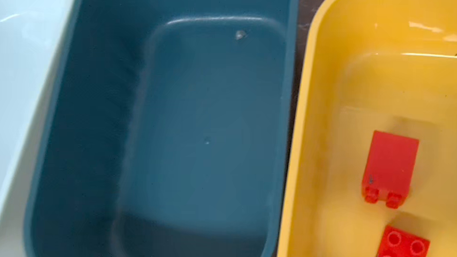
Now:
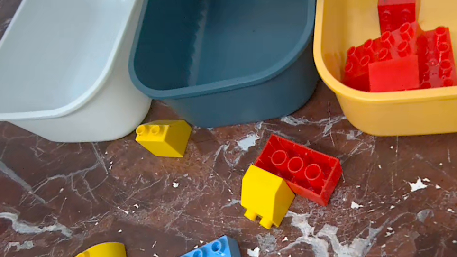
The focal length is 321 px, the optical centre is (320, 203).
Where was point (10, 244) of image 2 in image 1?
out of view
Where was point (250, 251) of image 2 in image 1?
out of view
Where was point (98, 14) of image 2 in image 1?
out of view
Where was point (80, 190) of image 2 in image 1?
out of view
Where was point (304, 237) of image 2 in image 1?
out of view
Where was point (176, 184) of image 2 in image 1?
out of view
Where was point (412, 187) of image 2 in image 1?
out of view
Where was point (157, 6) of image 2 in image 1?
[67, 119]
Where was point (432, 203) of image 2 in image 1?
out of view
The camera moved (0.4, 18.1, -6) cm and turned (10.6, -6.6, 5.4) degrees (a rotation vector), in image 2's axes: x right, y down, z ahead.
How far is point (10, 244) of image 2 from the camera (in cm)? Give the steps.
Match in image 1: out of view, so can't triangulate
Depth by eye ≈ 32.6 cm
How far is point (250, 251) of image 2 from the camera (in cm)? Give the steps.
Match in image 1: out of view, so can't triangulate
Depth by eye ≈ 26.1 cm
